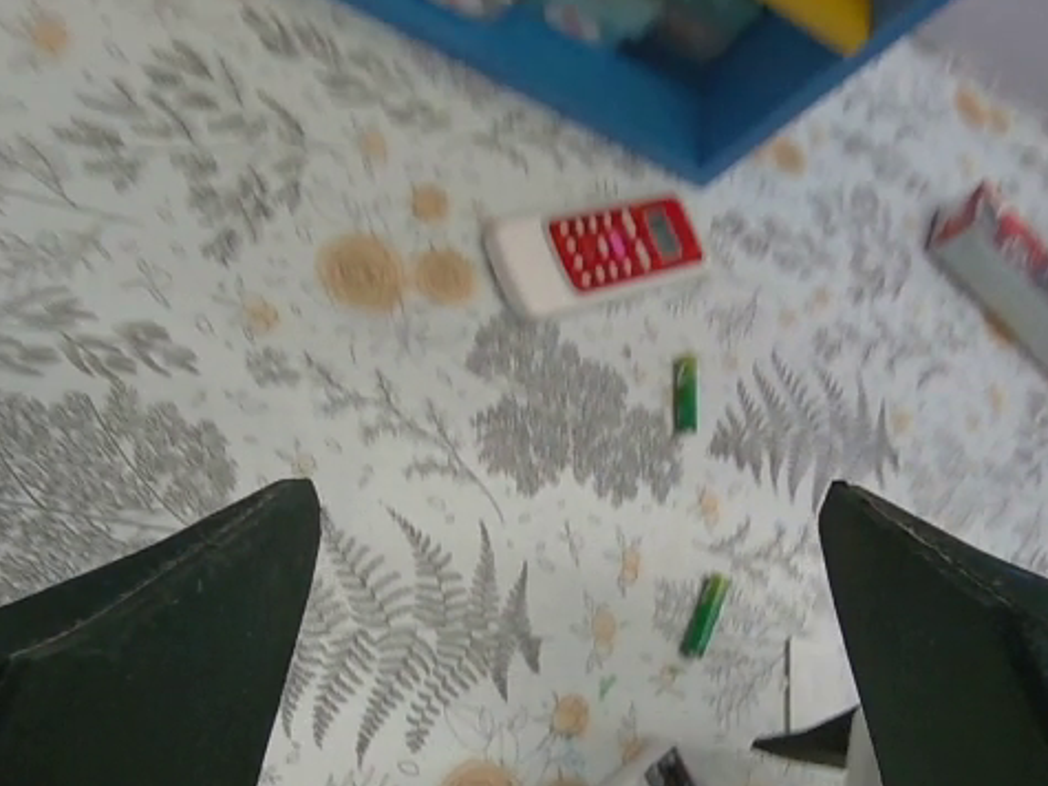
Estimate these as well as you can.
### Not the length, the width: how wide is the white remote control at [603, 255], in centimeters? Answer in JSON.
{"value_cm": 5.0}

### what is distance between the green battery at [715, 590] and the white remote control at [603, 255]
Use centimeters. Answer in JSON.
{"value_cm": 18.1}

